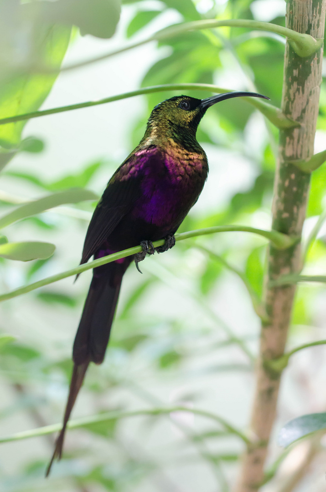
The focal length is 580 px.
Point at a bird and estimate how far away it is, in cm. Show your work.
Position in the image: (137, 221)
Opposite edges: (45, 474), (190, 97)
Size in the image = √((190 − 45)² + (474 − 97)²) = 404 px
Real size ≈ 21.0 cm
Distance from the camera = focal length × real size / size in the image = 580 × 21.0 / 404 = 30.1 cm
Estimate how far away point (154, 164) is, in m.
0.288
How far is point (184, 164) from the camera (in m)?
0.289
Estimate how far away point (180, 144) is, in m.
0.300
